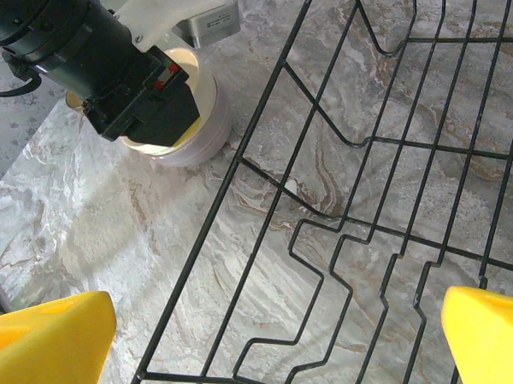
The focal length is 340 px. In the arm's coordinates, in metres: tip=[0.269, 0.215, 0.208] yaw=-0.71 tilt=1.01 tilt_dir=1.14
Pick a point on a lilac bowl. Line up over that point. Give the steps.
Lilac bowl: pixel (209, 137)
Where the gripper would land: (383, 339)
Error right in the picture ≈ -0.131 m
Error up in the picture ≈ 0.188 m
Picture right, in the arm's axes = (cos(yaw), sin(yaw)) = (cos(-0.71), sin(-0.71)) = (0.758, -0.652)
Picture up, in the arm's axes = (-sin(yaw), cos(yaw)) = (0.652, 0.758)
Move = error right × picture right + error up × picture up = -0.131 × (0.758, -0.652) + 0.188 × (0.652, 0.758) = (0.023, 0.228) m
New position = tip + move = (0.269, 0.215) + (0.023, 0.228) = (0.292, 0.443) m
Distance to move = √(0.023² + 0.228²) = 0.229 m
Lined up to begin with (within 0.02 m)? 0.229 ≥ 0.02, so no
